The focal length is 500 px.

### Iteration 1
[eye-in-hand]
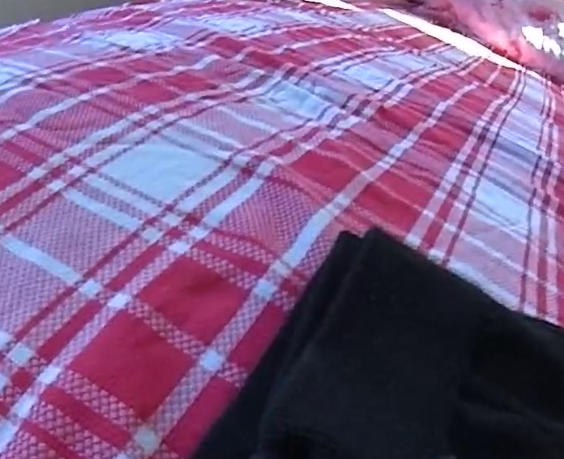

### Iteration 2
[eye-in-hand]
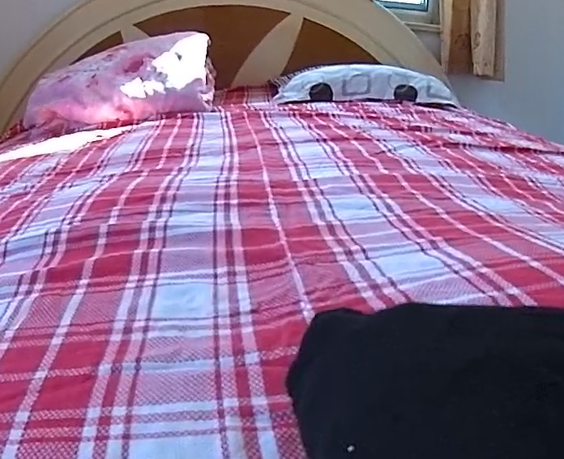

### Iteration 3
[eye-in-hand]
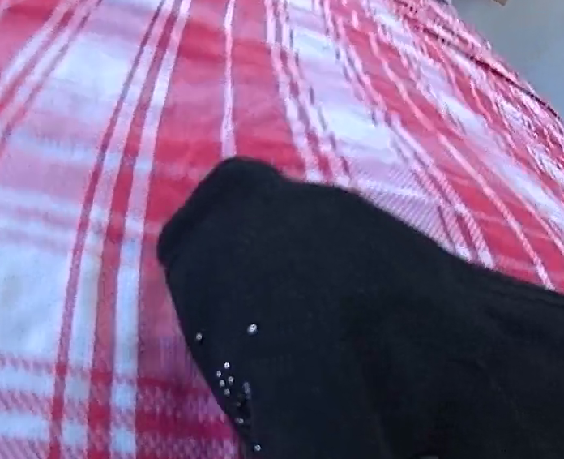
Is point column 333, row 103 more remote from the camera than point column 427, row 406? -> Yes
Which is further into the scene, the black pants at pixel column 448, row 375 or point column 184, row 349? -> point column 184, row 349
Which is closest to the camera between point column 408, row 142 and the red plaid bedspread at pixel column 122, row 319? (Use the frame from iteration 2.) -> red plaid bedspread at pixel column 122, row 319
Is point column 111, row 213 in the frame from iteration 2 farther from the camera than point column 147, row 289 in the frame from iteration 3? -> Yes
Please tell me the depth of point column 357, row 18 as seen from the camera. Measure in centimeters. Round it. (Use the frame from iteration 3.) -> 62
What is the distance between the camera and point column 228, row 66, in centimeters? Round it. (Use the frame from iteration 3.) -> 32
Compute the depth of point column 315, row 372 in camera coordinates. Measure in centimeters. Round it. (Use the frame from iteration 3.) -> 10
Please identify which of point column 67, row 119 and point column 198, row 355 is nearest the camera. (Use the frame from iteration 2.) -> point column 198, row 355
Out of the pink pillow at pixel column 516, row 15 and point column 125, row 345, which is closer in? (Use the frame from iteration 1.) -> point column 125, row 345
